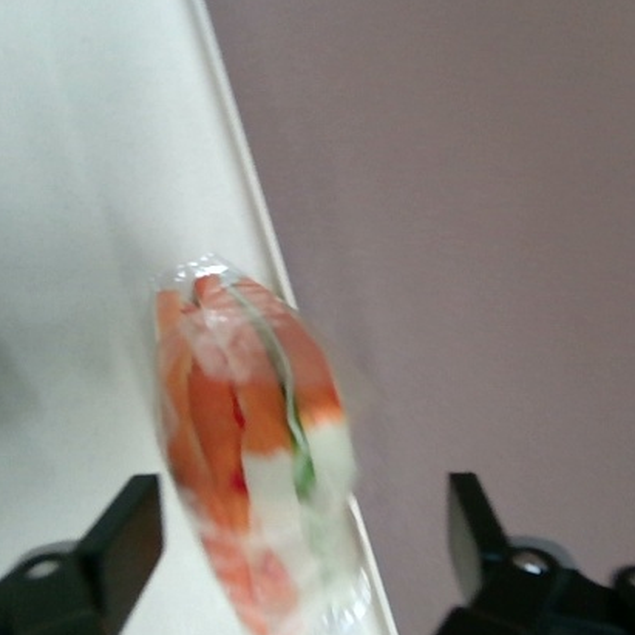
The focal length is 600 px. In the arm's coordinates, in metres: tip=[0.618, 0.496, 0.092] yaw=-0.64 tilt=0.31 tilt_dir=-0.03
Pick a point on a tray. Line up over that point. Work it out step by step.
Tray: pixel (47, 152)
Going straight down, the gripper lands at: (304, 480)
Offset right in the picture: about -0.087 m
Offset up in the picture: about 0.111 m
Picture right, in the arm's axes = (cos(yaw), sin(yaw)) = (cos(-0.64), sin(-0.64)) = (0.802, -0.597)
Picture up, in the arm's axes = (-sin(yaw), cos(yaw)) = (0.597, 0.802)
Move = offset right * picture right + offset up * picture up = -0.087 * (0.802, -0.597) + 0.111 * (0.597, 0.802) = (-0.004, 0.141) m
Target = tip + move = (0.618, 0.496) + (-0.004, 0.141) = (0.614, 0.637) m
Length of the move = sqrt((-0.004)^2 + 0.141^2) = 0.141 m
Lined up before moving (within 0.02 m)? 0.141 >= 0.02, so no
